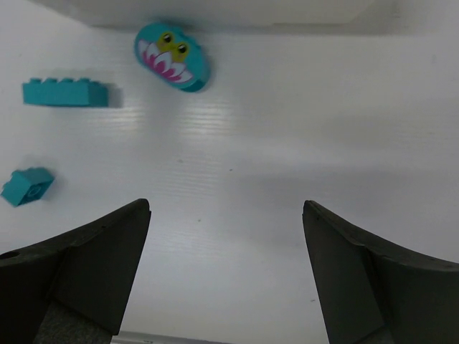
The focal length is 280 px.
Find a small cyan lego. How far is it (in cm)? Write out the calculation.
Pixel: (27, 185)
Edges: (11, 173), (41, 196)
Size in pixels = √((41 - 11)² + (196 - 173)²) = 38 px
Real size ≈ 3.6 cm
Depth = focal length × real size / size in pixels = 280 × 3.6 / 38 = 26.5 cm
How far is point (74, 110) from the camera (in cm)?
27.9
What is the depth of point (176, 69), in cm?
23.3
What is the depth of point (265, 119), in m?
0.26
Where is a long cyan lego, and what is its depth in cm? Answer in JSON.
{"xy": [64, 93], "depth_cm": 24.6}
